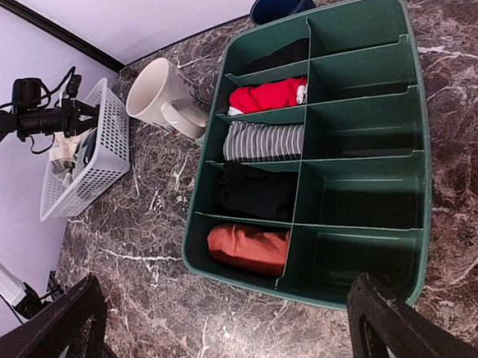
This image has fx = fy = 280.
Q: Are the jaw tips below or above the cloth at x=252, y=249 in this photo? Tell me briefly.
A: The jaw tips appear below the cloth at x=252, y=249 in the photo.
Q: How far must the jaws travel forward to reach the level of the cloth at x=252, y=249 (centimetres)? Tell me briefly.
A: About 14.9 cm.
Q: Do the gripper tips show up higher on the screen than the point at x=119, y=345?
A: Yes.
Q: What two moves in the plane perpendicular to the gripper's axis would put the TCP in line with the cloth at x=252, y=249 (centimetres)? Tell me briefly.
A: The gripper should go 2.6 cm right and 10.7 cm down.
